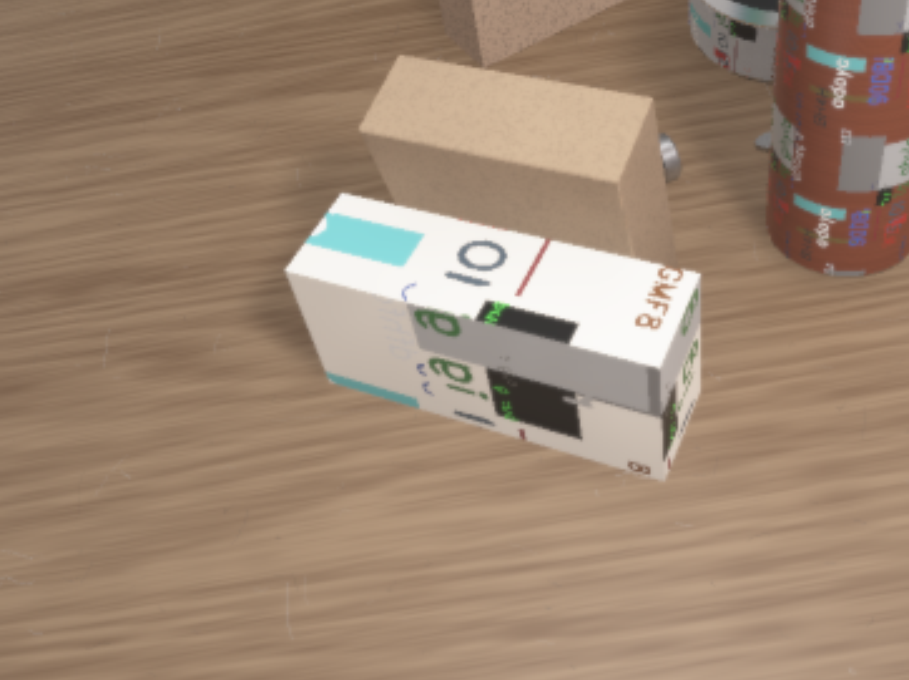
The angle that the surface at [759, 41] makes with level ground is 90 deg.
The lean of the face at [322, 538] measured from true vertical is 90 deg.
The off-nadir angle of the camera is 41 deg.
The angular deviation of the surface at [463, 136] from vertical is 77 deg.
